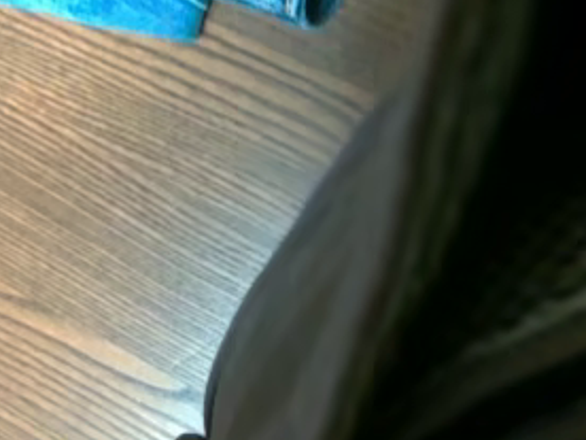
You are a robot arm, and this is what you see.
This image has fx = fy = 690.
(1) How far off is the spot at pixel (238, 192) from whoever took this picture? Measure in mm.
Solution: 293mm
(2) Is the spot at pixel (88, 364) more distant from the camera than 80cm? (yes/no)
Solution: No
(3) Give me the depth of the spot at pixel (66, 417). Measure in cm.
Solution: 35.6cm
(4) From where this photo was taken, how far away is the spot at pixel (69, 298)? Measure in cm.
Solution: 33.3cm
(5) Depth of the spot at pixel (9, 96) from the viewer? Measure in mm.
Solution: 308mm
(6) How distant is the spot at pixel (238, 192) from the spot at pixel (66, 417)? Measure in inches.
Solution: 6.5in
